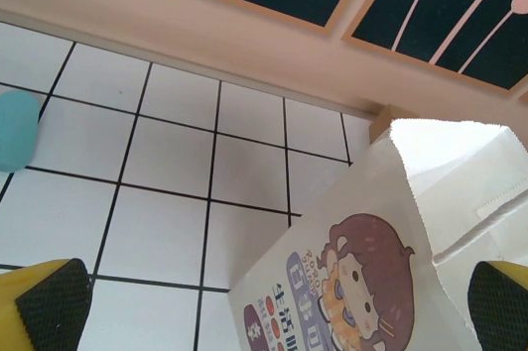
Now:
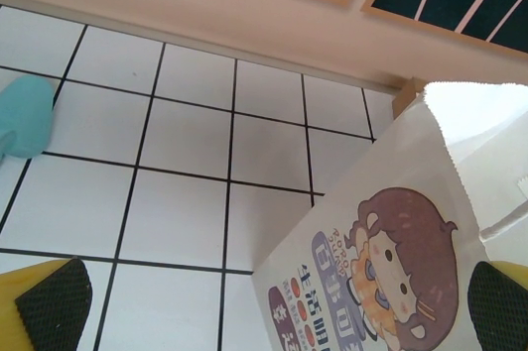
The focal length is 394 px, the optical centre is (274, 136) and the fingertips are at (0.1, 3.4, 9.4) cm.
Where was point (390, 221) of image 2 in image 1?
[357, 244]
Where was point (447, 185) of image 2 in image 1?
[406, 214]
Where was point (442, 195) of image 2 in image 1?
[402, 223]
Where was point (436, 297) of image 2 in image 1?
[395, 316]
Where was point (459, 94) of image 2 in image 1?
[422, 130]
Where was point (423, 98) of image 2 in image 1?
[389, 134]
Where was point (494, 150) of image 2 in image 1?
[456, 180]
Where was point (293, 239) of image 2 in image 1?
[269, 258]
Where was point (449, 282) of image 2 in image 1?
[406, 301]
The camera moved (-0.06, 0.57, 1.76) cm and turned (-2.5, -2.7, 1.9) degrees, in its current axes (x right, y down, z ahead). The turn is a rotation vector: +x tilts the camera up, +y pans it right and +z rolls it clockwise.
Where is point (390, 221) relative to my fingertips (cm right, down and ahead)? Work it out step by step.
Match in image 1: (357, 244)
Lens distortion: small
With the camera's turn undone = (357, 244) rotated by (2.5, 2.7, -1.9) degrees = (379, 224)
Parallax in x = 379 - 390 = -11 px
Pixels from centre = 379 - 274 = 105 px
Depth = (focal length × move right - pixels from centre × move ahead) / parallax = (394 × (-0.06) - 105 × 1.76) / (-11) = (-23.64 - 184.8) / (-11) = -208.44 / (-11) = 18.9 cm
Right of the camera = (x - centre x) × depth / focal length = (390 - 274) × 18.9 / 394 = 5.6 cm
Down from the camera = (y - centre y) × depth / focal length = (221 - 136) × 18.9 / 394 = 4.1 cm
From the fingertips = (right, down, depth) - fingertips = (5.6, 4.1, 18.9) - (0.1, 3.4, 9.4) = (5.5, 0.7, 9.5) cm
Between the fingers? no
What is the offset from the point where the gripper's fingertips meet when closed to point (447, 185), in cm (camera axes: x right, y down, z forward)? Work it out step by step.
Match in image 1: (406, 214)
Lens distortion: small
With the camera's turn undone = (406, 214) rotated by (2.5, 2.7, -1.9) degrees = (428, 193)
Parallax in x = 428 - 447 = -19 px
Pixels from centre = 428 - 274 = 154 px
Depth = (focal length × move right - pixels from centre × move ahead) / parallax = (394 × (-0.06) - 154 × 1.76) / (-19) = (-23.64 - 271.04) / (-19) = -294.68 / (-19) = 15.5 cm
Right of the camera = (x - centre x) × depth / focal length = (447 - 274) × 15.5 / 394 = 6.8 cm
Down from the camera = (y - centre y) × depth / focal length = (185 - 136) × 15.5 / 394 = 1.9 cm
From the fingertips = (right, down, depth) - fingertips = (6.8, 1.9, 15.5) - (0.1, 3.4, 9.4) = (6.7, -1.5, 6.1) cm
Between the fingers? no
